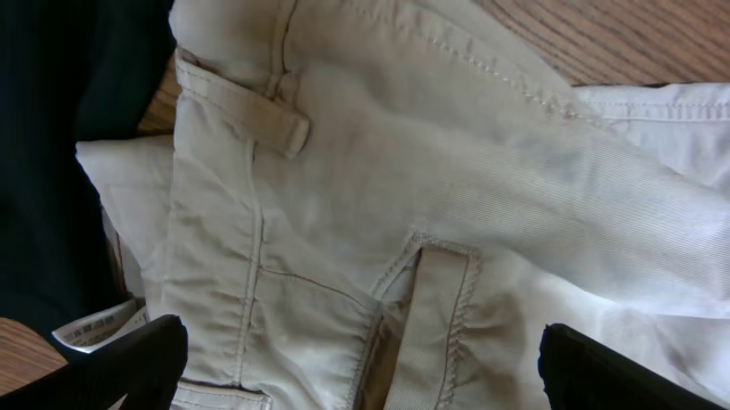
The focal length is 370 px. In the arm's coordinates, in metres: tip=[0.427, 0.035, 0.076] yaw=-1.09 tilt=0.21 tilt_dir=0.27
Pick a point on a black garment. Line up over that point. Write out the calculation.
Black garment: at (84, 47)
Where the gripper would land: (357, 240)
Offset right in the image ≈ -0.098 m
Offset up in the image ≈ 0.078 m
Image right, in the arm's axes = (cos(yaw), sin(yaw)) = (cos(-1.09), sin(-1.09)) = (0.462, -0.887)
Image up, in the arm's axes = (-sin(yaw), cos(yaw)) = (0.887, 0.462)
Move = offset right × image right + offset up × image up = -0.098 × (0.462, -0.887) + 0.078 × (0.887, 0.462) = (0.024, 0.123) m
Goal = tip + move = (0.427, 0.035) + (0.024, 0.123) = (0.451, 0.158) m
Length of the move = √(0.024² + 0.123²) = 0.125 m
Lined up already (within 0.02 m)? 0.125 ≥ 0.02, so no
